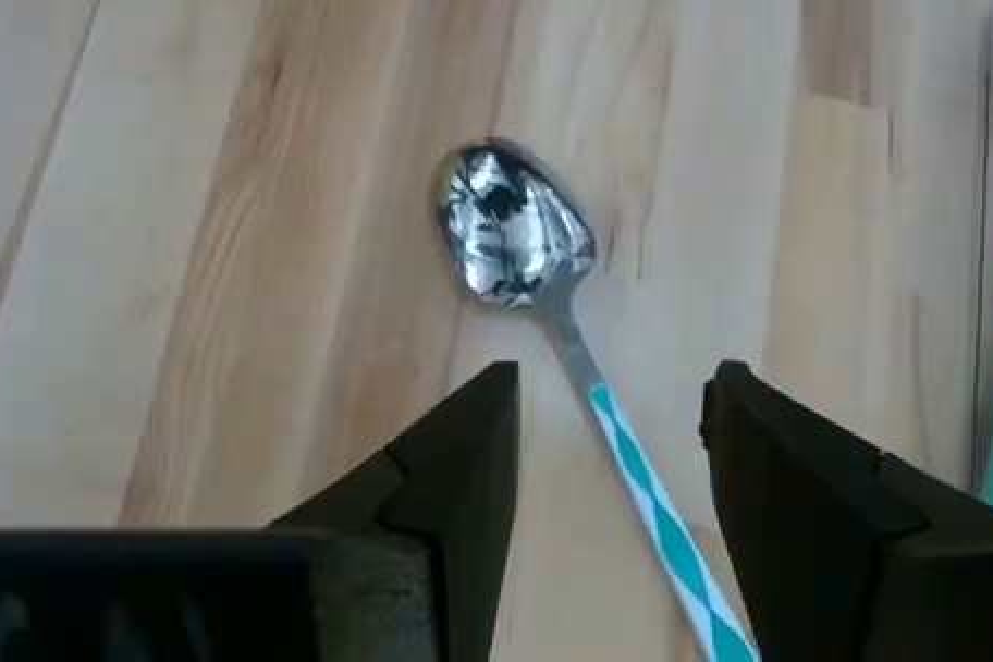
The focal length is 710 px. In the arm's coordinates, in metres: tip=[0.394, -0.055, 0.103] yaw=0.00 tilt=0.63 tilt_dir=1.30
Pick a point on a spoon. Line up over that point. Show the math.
Spoon: at (519, 238)
Going straight down, the gripper lands at: (513, 423)
Gap right in the image: about -0.001 m
Gap up in the image: about 0.051 m
Image right, in the arm's axes = (cos(yaw), sin(yaw)) = (cos(0.00), sin(0.00)) = (1.000, 0.000)
Image up, in the arm's axes = (-sin(yaw), cos(yaw)) = (0.000, 1.000)
Move = gap right * image right + gap up * image up = -0.001 * (1.000, 0.000) + 0.051 * (0.000, 1.000) = (-0.001, 0.051) m
Target = tip + move = (0.394, -0.055) + (-0.001, 0.051) = (0.393, -0.004) m
Distance to move = sqrt((-0.001)^2 + 0.051^2) = 0.051 m
Lined up to begin with (within 0.02 m)? 0.051 >= 0.02, so no
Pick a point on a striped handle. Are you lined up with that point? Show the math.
Striped handle: at (658, 521)
Going straight down, the gripper lands at: (513, 423)
Gap right in the image: about 0.041 m
Gap up in the image: about -0.028 m
Image right, in the arm's axes = (cos(yaw), sin(yaw)) = (cos(0.00), sin(0.00)) = (1.000, 0.000)
Image up, in the arm's axes = (-sin(yaw), cos(yaw)) = (0.000, 1.000)
Move = gap right * image right + gap up * image up = 0.041 * (1.000, 0.000) + (-0.028) * (0.000, 1.000) = (0.041, -0.028) m
Target = tip + move = (0.394, -0.055) + (0.041, -0.028) = (0.435, -0.083) m
Distance to move = sqrt(0.041^2 + (-0.028)^2) = 0.050 m
Lined up (within 0.02 m)? 0.050 >= 0.02, so no
